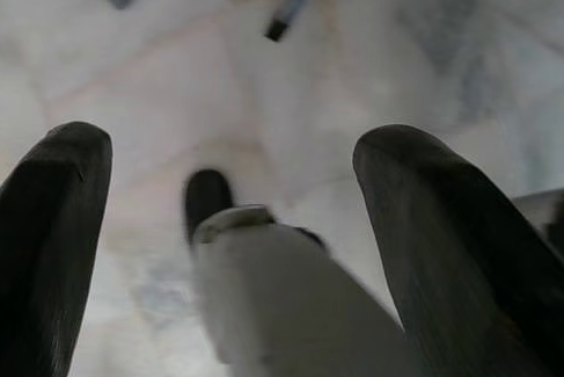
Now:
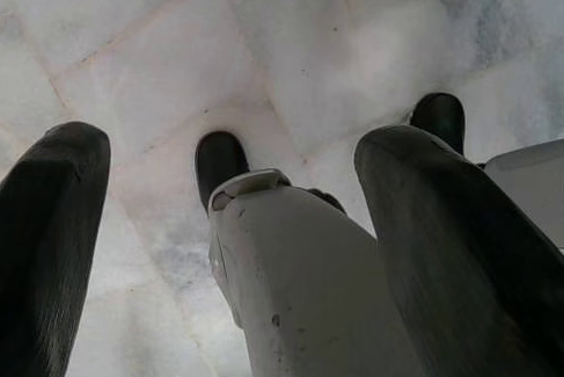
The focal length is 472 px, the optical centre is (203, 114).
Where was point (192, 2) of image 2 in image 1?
[190, 42]
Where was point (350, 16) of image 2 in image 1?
[341, 66]
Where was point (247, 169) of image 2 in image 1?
[234, 206]
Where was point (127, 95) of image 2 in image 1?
[119, 128]
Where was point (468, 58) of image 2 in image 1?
[453, 114]
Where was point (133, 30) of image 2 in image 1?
[130, 65]
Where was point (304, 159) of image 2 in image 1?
[290, 202]
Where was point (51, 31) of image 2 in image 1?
[48, 60]
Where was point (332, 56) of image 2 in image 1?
[323, 103]
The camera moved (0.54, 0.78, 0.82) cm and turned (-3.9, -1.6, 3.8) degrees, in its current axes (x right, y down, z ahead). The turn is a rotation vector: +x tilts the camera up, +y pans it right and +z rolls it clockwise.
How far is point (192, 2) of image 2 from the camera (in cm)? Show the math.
Same point in image 1: (190, 42)
Lens distortion: small
With the camera's turn undone = (190, 42) rotated by (3.9, 1.6, -3.8) degrees = (197, 9)
Parallax in y = 9 - 2 = 7 px, too small to triangulate
Depth ≈ 62.7 cm
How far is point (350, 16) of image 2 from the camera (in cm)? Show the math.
Same point in image 1: (341, 66)
Lens distortion: small
With the camera's turn undone = (341, 66) rotated by (3.9, 1.6, -3.8) degrees = (352, 23)
Parallax in y = 23 - 16 = 7 px, too small to triangulate
Depth ≈ 63.4 cm
